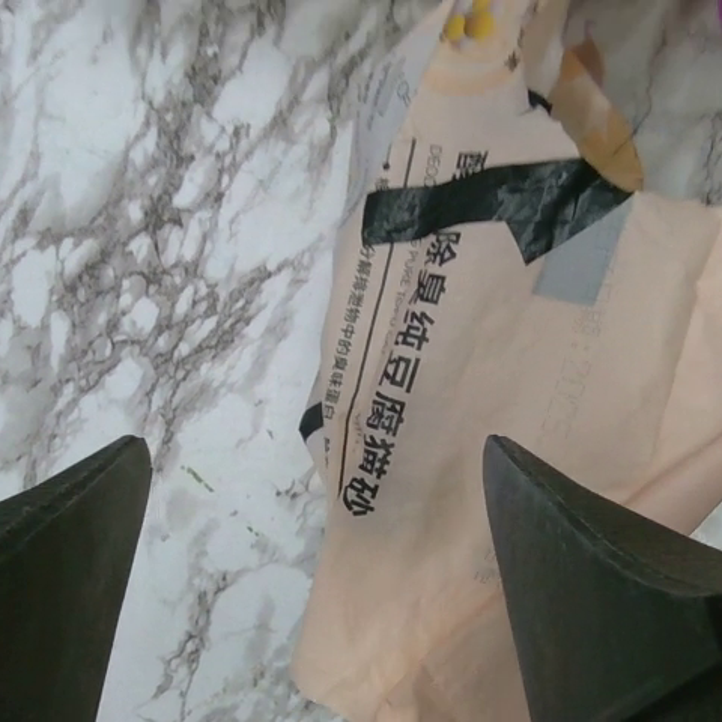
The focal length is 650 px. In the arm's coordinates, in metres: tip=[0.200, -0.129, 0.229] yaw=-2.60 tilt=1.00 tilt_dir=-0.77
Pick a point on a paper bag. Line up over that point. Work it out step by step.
Paper bag: pixel (549, 297)
Going straight down, the gripper lands at: (371, 444)
Offset right in the image ~ 0.049 m
Offset up in the image ~ 0.041 m
Image right, in the arm's axes = (cos(yaw), sin(yaw)) = (cos(-2.60), sin(-2.60)) = (-0.857, -0.516)
Image up, in the arm's axes = (-sin(yaw), cos(yaw)) = (0.516, -0.857)
Move = offset right * image right + offset up * image up = 0.049 * (-0.857, -0.516) + 0.041 * (0.516, -0.857) = (-0.021, -0.060) m
Target = tip + move = (0.200, -0.129) + (-0.021, -0.060) = (0.179, -0.189) m
Length of the move = sqrt((-0.021)**2 + (-0.060)**2) = 0.064 m
Lined up already (within 0.02 m)? 0.064 >= 0.02, so no
